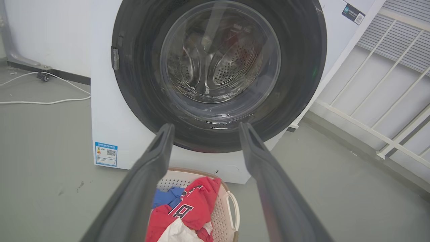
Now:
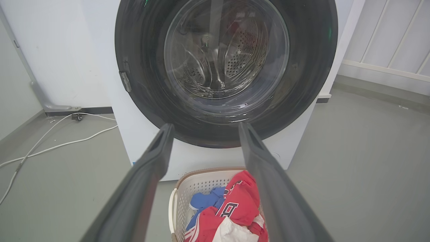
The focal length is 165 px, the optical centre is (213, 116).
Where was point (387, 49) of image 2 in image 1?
[354, 100]
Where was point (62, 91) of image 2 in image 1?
[35, 44]
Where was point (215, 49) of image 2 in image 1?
[210, 55]
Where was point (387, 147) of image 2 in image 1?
[333, 184]
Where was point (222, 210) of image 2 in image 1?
[176, 210]
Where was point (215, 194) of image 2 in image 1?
[172, 193]
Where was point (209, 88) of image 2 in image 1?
[194, 88]
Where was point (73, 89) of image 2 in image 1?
[47, 46]
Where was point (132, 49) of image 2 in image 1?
[132, 29]
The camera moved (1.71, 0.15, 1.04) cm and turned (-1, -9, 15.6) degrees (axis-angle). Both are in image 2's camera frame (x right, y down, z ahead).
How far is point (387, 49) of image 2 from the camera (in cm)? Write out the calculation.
Match in image 1: (354, 100)
Lens distortion: too large to triangulate
Depth ≈ 137.8 cm
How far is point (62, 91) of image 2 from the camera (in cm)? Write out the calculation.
Match in image 1: (35, 44)
Lens distortion: too large to triangulate
Depth ≈ 97.2 cm
